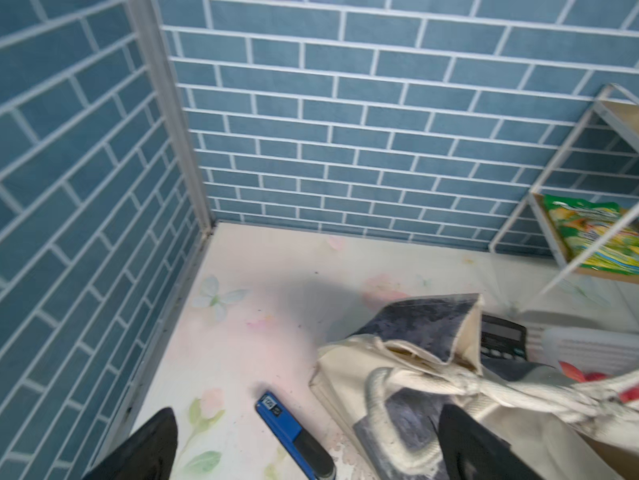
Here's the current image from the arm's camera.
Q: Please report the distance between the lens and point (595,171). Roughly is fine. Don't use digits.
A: twenty-three inches
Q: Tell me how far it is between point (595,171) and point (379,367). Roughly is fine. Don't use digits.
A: twenty-five inches
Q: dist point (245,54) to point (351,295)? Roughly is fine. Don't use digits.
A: nineteen inches
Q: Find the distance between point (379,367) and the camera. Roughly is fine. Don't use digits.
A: ten inches
